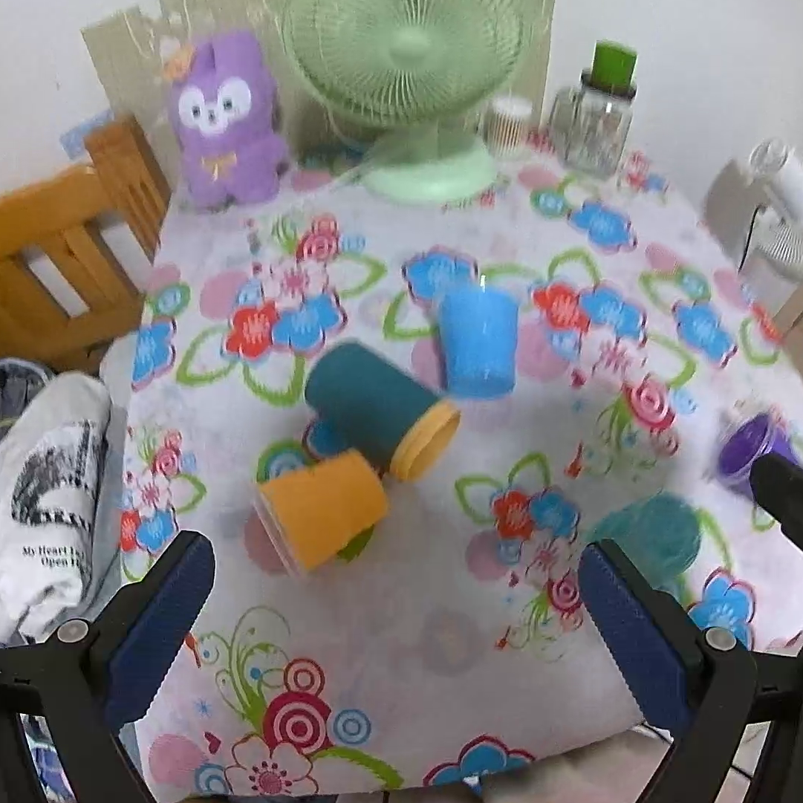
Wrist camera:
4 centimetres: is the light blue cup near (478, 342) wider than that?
yep
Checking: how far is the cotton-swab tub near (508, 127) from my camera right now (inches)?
roughly 20.0 inches
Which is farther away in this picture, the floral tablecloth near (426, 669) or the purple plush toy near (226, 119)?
the purple plush toy
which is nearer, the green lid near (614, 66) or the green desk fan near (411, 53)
the green desk fan
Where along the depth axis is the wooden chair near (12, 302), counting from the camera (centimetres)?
roughly 59.5 centimetres
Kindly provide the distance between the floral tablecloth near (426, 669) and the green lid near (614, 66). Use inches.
roughly 25.2 inches
